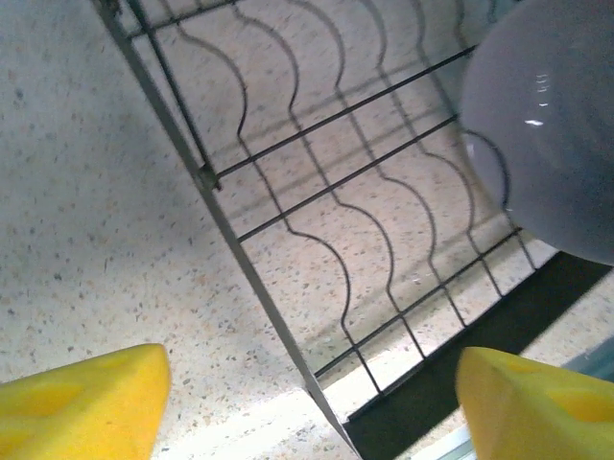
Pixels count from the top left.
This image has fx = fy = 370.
**I want to know how far the lavender bowl @ column 547, row 115 is from the camera. (Unit: inches)**
Looks like 10.3 in.

**I want to know how far the spot at column 167, row 214 is from the camera. (Unit: inches)**
Looks like 8.8 in.

**I want to know how far the spot at column 408, row 379 is from the camera. (Unit: inches)**
Looks like 9.4 in.

